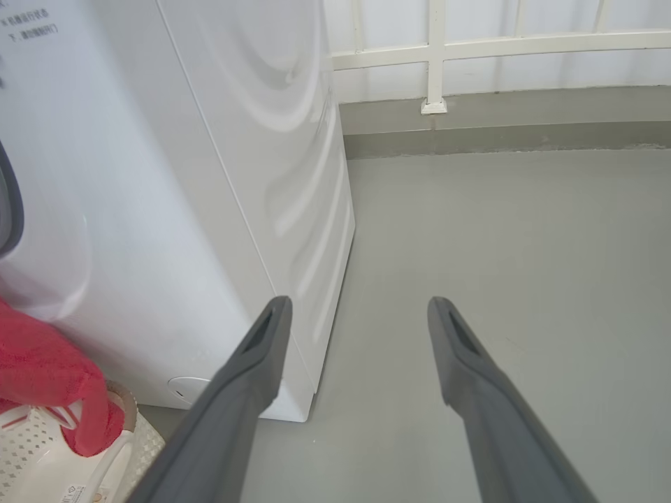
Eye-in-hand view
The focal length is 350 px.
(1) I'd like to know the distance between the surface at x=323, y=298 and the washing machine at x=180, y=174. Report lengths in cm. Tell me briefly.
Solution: Straight-line distance, the surface at x=323, y=298 to the washing machine at x=180, y=174: 32.3 cm.
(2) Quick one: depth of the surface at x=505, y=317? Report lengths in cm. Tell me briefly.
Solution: The camera sees the surface at x=505, y=317 at a depth of 51.3 cm.
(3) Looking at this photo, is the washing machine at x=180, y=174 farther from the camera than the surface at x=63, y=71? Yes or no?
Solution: Yes.
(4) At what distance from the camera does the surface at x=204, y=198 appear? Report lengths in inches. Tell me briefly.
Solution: In camera coordinates, the surface at x=204, y=198 has a depth of 8.8 in.
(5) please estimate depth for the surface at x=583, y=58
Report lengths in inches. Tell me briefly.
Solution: The estimated depth of the surface at x=583, y=58 from the camera is 35.1 in.
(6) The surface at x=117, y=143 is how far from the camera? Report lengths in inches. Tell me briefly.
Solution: Seen from the camera, the surface at x=117, y=143 lies at a depth of 7.2 in.
